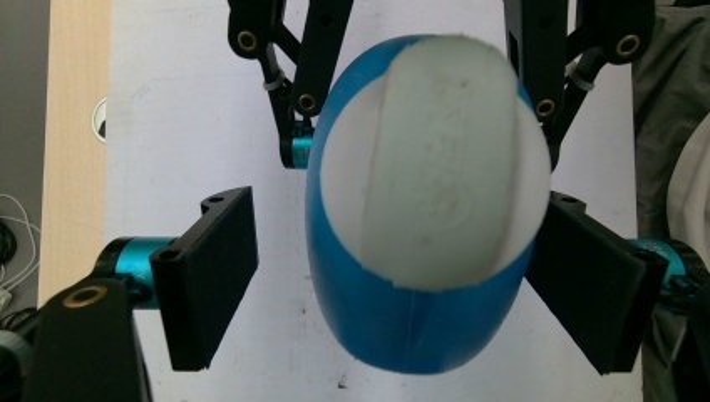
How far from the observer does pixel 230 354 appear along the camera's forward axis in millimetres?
346

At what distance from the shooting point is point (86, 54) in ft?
1.312

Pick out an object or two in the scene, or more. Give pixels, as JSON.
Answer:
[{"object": "cap", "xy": [436, 163]}]

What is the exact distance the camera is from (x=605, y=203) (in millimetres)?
315

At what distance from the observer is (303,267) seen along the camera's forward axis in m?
0.341

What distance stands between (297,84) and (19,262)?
143.0cm

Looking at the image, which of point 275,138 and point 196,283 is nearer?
point 196,283

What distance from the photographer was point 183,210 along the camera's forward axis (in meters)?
0.357

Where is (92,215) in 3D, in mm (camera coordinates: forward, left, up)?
(390, 284, -15)

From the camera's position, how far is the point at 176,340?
73mm

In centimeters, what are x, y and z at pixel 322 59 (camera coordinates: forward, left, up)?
(10.2, 0.9, 4.0)

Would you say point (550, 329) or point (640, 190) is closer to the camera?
point (550, 329)

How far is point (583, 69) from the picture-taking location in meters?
0.107

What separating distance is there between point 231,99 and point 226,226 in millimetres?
301

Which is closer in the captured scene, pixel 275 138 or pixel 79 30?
pixel 275 138

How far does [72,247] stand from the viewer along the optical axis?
1.284 ft

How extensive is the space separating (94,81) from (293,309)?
33.2 cm

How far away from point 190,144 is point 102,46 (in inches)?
6.57
